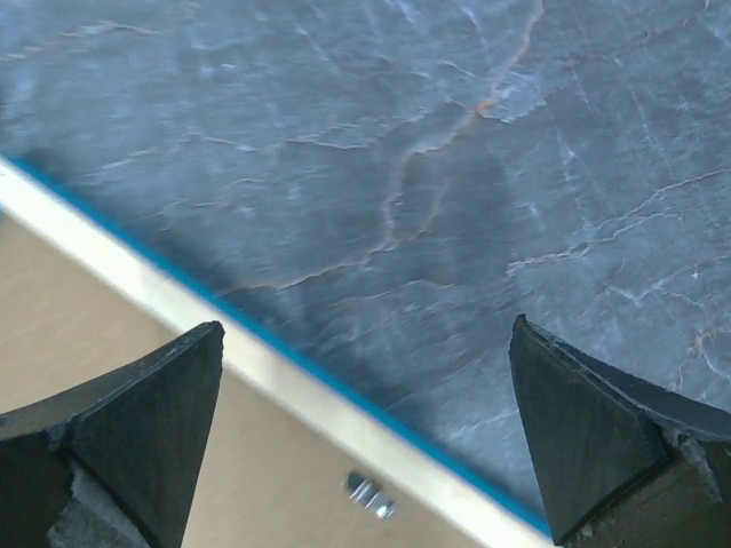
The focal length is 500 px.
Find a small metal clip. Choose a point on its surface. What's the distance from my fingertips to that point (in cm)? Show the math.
Where the fingertips would meet: at (366, 332), depth ≈ 15.0 cm
Small metal clip: at (365, 492), depth ≈ 20.0 cm
Forward = object depth - fingertip depth = 20.0 - 15.0 = 5.0 cm
Right of the fingertips ≈ -0.1 cm
Down from the fingertips ≈ 7.1 cm
Distance = √(forward² + right² + down²) = √(5.0² + (-0.1)² + 7.1²) = 8.7 cm
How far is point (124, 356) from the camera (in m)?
0.203
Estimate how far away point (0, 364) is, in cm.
20.5
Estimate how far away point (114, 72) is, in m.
0.206
